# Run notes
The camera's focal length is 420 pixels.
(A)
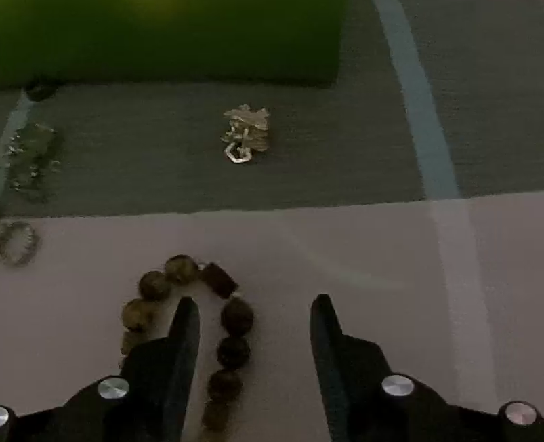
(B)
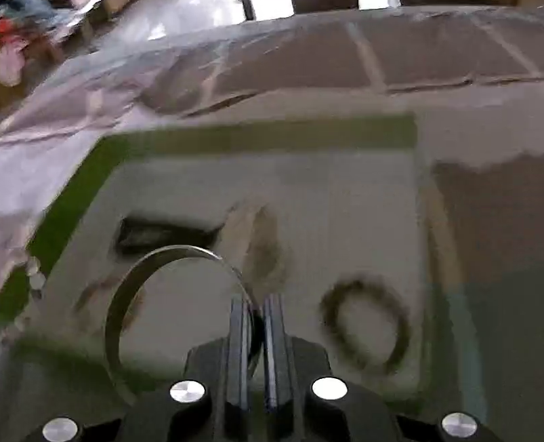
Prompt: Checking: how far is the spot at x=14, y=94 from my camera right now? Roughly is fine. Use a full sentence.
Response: The spot at x=14, y=94 sits 275 centimeters from the camera.

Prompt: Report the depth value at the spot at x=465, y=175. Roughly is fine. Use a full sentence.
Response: From the lens, the spot at x=465, y=175 is about 33 centimeters away.

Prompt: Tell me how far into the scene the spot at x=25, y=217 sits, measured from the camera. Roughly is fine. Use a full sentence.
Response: The depth of the spot at x=25, y=217 is 42 centimeters.

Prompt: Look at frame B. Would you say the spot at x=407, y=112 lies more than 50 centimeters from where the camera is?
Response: no

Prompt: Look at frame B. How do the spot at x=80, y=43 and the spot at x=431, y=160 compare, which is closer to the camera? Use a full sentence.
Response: Looking at the spot at x=80, y=43 and the spot at x=431, y=160, the camera sits closer to the spot at x=431, y=160.

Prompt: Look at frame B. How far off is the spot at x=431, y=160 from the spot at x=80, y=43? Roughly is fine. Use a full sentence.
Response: A string stretched from the spot at x=80, y=43 to the spot at x=431, y=160 would measure 349 centimeters.

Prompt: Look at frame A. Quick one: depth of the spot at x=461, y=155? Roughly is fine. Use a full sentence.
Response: The camera sees the spot at x=461, y=155 at a depth of 17 centimeters.

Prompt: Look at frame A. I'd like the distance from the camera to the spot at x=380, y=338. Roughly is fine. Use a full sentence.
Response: The spot at x=380, y=338 appears at a camera distance of 14 centimeters.

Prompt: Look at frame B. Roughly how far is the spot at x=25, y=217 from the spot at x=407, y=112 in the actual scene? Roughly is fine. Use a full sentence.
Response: The direct distance between the spot at x=25, y=217 and the spot at x=407, y=112 works out to 42 centimeters.

